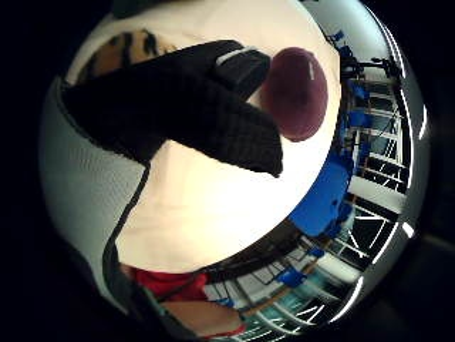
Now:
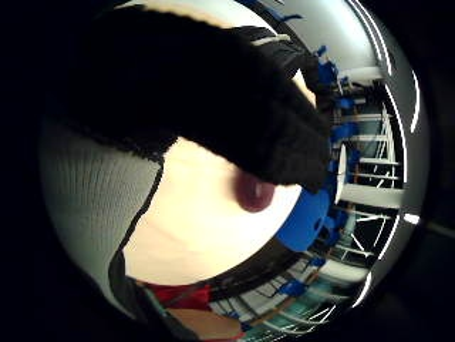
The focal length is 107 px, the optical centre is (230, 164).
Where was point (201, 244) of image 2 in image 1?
[197, 197]
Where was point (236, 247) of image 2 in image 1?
[255, 214]
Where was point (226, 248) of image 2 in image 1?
[241, 214]
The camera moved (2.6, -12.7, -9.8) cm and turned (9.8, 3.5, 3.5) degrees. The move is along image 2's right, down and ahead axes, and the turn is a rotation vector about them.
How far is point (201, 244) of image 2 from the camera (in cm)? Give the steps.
Same point in image 1: (197, 197)
Lens distortion: too large to triangulate
Depth by eye ≈ 21.3 cm
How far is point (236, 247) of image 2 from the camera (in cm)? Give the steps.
Same point in image 1: (255, 214)
Lens distortion: too large to triangulate
Depth by eye ≈ 27.7 cm
